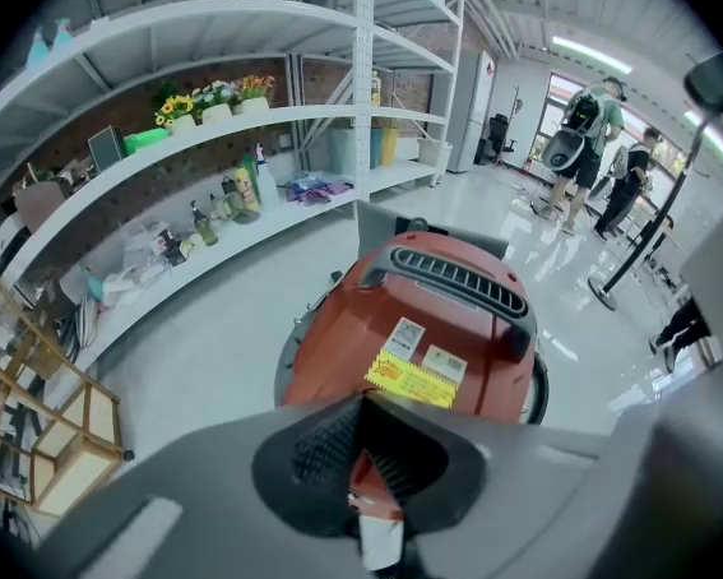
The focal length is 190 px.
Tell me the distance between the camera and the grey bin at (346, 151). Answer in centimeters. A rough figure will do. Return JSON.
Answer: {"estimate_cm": 105}
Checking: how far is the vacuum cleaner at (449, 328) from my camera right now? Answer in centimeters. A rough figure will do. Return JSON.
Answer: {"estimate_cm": 14}
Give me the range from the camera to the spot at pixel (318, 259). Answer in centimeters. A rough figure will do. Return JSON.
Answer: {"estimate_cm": 87}
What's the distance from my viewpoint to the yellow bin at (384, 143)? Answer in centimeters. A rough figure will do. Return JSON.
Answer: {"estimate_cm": 124}
